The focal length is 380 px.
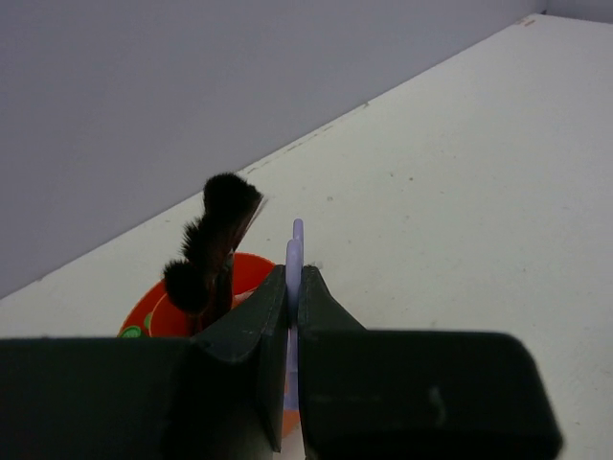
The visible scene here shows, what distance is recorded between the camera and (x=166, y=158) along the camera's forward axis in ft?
1.688

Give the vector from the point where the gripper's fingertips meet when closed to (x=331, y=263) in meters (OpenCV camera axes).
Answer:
(0.031, 0.015, 0.268)

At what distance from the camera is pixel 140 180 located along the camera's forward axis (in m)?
0.511

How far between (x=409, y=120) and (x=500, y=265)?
0.298 meters

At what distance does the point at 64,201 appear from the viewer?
1.551 ft

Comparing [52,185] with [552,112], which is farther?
[552,112]

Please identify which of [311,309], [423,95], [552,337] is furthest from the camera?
[423,95]

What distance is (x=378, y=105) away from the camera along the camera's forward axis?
0.629 metres

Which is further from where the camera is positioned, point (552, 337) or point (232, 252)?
point (552, 337)

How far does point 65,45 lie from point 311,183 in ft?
1.053

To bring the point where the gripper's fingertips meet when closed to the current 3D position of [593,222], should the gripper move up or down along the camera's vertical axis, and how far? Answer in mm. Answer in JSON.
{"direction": "up", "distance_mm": 29}

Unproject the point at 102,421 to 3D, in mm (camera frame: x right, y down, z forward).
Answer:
(-17, 15, 30)

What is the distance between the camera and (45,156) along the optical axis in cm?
43.7

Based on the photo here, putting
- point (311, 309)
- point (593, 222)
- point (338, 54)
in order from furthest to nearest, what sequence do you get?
point (338, 54)
point (593, 222)
point (311, 309)

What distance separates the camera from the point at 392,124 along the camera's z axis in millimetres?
584

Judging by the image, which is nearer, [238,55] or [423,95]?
[238,55]

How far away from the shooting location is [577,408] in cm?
27.0

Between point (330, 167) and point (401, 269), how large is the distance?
211 millimetres

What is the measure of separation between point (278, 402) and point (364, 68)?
0.603 metres

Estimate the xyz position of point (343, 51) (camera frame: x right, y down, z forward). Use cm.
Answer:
(5.3, -28.3, 57.3)

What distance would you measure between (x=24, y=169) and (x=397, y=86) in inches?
22.51

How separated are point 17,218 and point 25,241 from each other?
34mm

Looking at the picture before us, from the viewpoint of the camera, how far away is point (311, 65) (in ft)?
1.831

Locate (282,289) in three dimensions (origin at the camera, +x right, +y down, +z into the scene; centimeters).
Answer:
(-0.9, 1.7, 11.9)

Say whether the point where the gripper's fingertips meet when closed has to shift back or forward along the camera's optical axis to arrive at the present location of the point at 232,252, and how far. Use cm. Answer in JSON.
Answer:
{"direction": "forward", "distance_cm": 8.2}

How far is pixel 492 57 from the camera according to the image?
2.187ft

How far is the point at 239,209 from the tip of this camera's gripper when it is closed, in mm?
79
